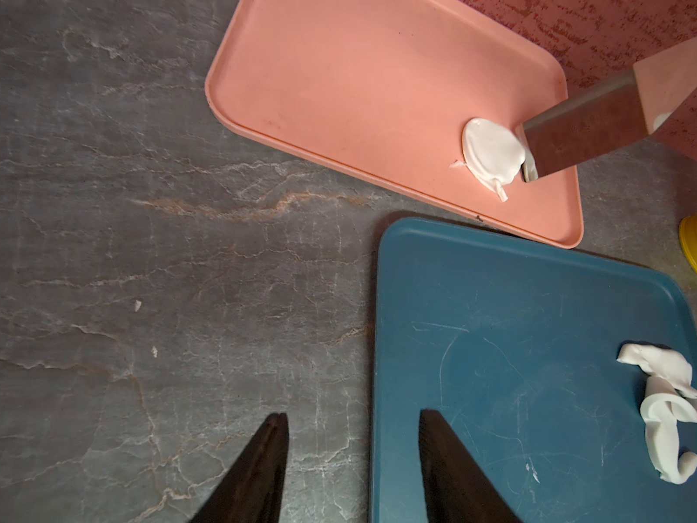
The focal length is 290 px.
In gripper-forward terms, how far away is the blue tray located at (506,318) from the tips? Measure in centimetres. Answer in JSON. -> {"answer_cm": 14.5}
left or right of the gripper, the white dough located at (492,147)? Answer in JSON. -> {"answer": "right"}
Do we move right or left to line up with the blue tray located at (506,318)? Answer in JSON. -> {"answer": "right"}
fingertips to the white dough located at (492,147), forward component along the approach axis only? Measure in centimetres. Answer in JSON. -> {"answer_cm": 26.7}
